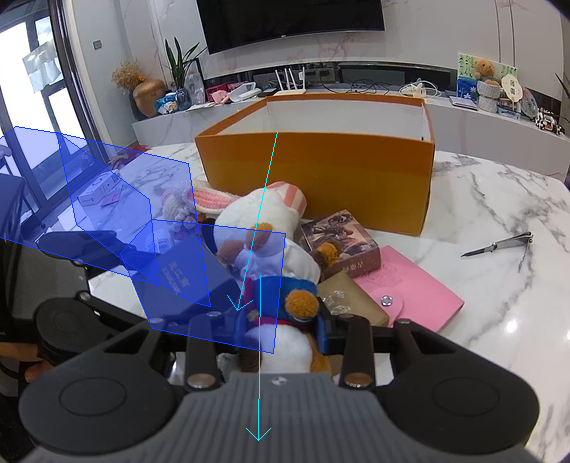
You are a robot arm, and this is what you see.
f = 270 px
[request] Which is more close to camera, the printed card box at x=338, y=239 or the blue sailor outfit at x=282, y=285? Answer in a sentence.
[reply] The blue sailor outfit is the nearer one.
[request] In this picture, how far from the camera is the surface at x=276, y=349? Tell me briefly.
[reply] Close to 3.9 inches.
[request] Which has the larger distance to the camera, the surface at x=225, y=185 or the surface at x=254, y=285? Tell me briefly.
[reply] Looks like the surface at x=225, y=185.
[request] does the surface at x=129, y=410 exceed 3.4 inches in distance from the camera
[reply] No.
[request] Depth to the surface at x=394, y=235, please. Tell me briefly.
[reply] Roughly 11.5 inches.
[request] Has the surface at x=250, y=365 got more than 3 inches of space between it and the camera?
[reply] Yes.
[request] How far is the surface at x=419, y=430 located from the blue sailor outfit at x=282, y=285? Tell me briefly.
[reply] Around 3.3 inches.
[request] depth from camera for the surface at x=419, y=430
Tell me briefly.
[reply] Estimated at 1.4 inches.
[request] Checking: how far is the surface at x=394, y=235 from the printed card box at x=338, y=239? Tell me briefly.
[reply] 3.6 inches or so.
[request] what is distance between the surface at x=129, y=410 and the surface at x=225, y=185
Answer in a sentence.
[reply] I get 12.7 inches.
